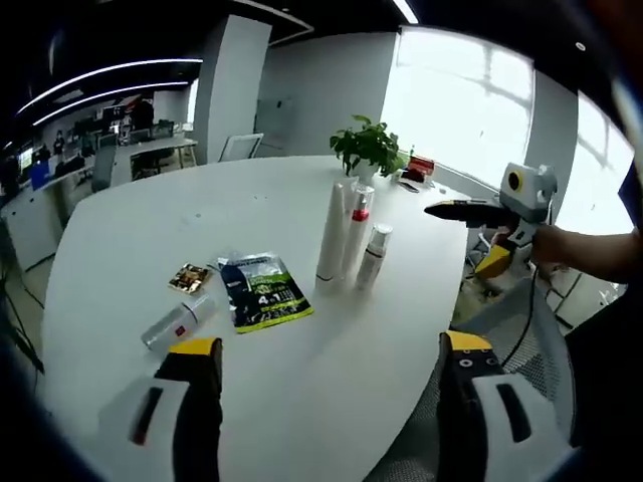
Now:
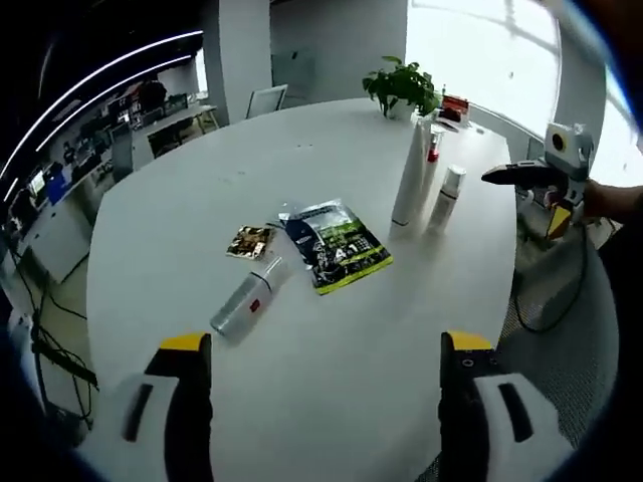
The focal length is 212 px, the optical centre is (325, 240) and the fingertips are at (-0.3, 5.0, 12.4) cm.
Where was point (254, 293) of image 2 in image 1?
[180, 321]
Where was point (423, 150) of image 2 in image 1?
[343, 209]
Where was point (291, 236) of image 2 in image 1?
[224, 279]
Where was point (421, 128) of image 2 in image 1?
[341, 188]
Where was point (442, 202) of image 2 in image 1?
[368, 260]
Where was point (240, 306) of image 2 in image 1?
[168, 329]
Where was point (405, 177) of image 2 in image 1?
[326, 235]
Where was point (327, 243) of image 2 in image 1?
[253, 290]
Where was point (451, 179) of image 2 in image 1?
[376, 238]
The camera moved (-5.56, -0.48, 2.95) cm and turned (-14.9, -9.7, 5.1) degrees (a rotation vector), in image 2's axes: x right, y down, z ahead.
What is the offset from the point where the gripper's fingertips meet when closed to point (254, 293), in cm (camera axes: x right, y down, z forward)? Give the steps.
Match in image 1: (180, 321)
Lens distortion: too large to triangulate
Depth by eye ≈ 22.8 cm
Right of the camera ≈ -8.2 cm
Down from the camera ≈ 6.1 cm
Offset = (right, down, depth) - fingertips = (-8.2, 6.1, 22.8) - (-0.3, 5.0, 12.4) = (-7.9, 1.1, 10.4) cm
Between the fingers? no
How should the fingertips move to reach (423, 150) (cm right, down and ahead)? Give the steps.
Match in image 1: (343, 209)
Lens distortion: too large to triangulate
Depth by eye ≈ 21.3 cm
Right of the camera ≈ 11.5 cm
Down from the camera ≈ -10.5 cm
Offset = (right, down, depth) - fingertips = (11.5, -10.5, 21.3) - (-0.3, 5.0, 12.4) = (11.8, -15.5, 8.9) cm
Between the fingers? no
